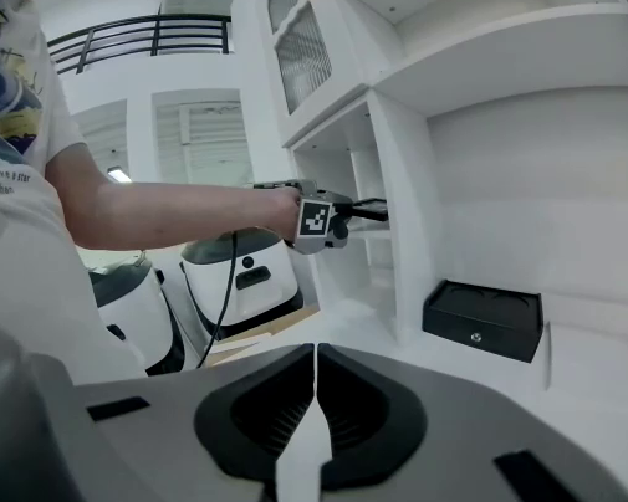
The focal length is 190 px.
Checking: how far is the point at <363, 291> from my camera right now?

The camera is separated from the point at <363, 291> by 24.4 inches.

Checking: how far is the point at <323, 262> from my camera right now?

The camera is separated from the point at <323, 262> by 21.3 inches.

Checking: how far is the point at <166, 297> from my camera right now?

The camera is separated from the point at <166, 297> by 29.7 inches.

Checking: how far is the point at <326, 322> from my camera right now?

The camera is separated from the point at <326, 322> by 19.8 inches.

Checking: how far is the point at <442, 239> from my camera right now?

The camera is separated from the point at <442, 239> by 16.0 inches.

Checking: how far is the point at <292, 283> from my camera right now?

The camera is separated from the point at <292, 283> by 37.5 inches.

